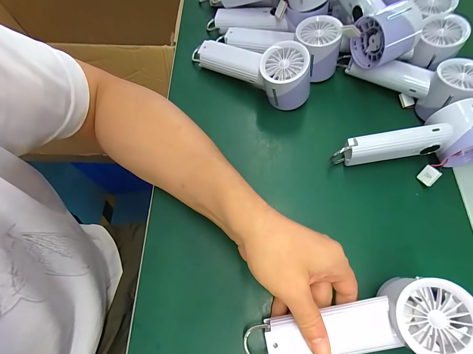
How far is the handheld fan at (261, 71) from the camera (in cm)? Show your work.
Edge pixels: (192, 60), (310, 60)
Actual size ≈ 16.7 cm
Size in the image = 310 - 192 = 118 px
Focal length ≈ 250 px
Depth = focal length × actual size / size in the image = 250 × 16.7 / 118 = 35.4 cm
